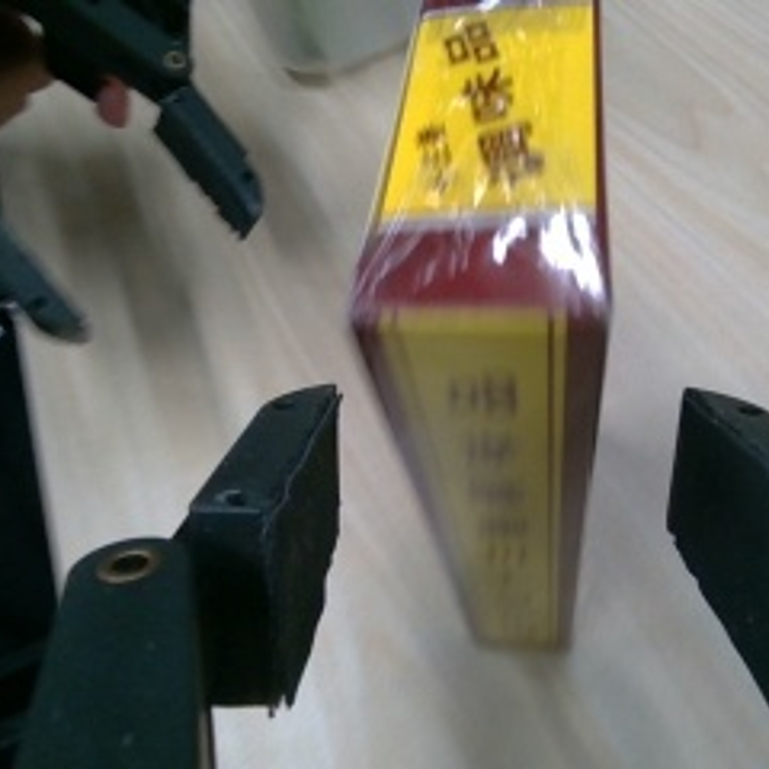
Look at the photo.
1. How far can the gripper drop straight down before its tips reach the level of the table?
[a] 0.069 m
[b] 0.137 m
a
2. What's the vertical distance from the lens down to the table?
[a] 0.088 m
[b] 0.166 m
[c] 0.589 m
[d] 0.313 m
b
